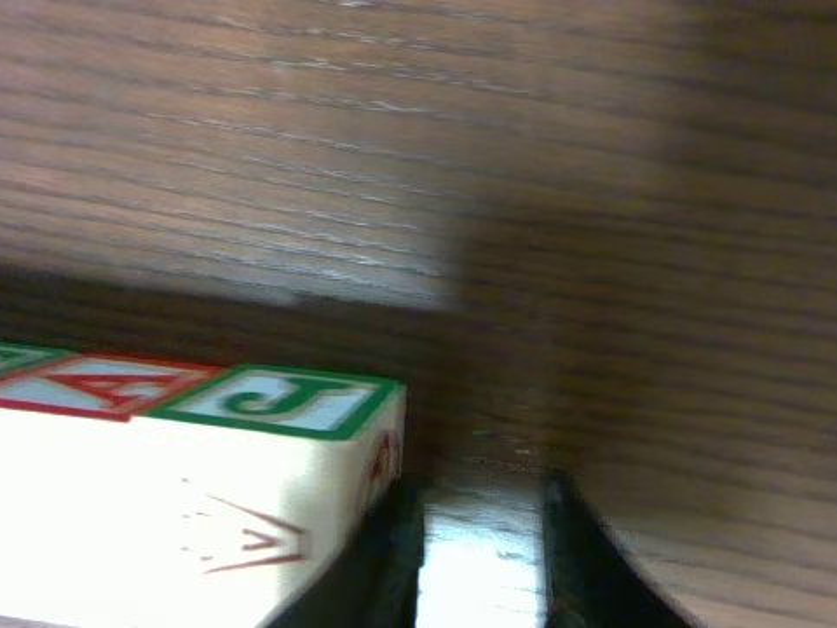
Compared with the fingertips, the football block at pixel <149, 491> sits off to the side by 0.044 m to the left.
